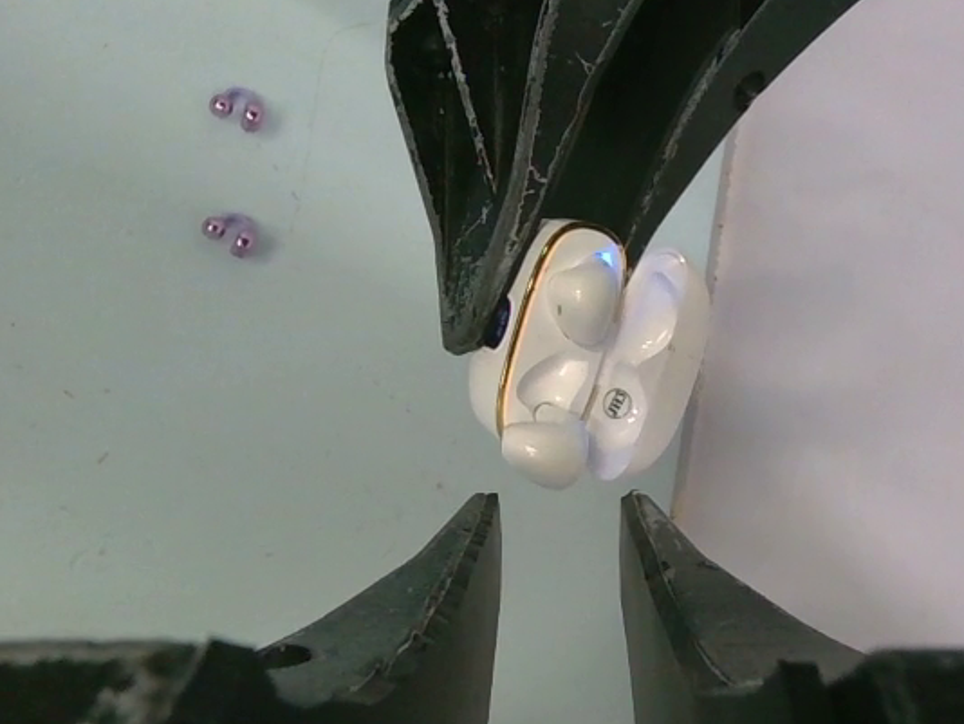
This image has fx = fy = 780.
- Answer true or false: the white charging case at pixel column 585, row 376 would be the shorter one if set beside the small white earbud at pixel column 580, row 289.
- false
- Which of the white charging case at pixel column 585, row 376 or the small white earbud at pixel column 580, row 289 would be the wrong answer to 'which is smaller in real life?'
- the white charging case
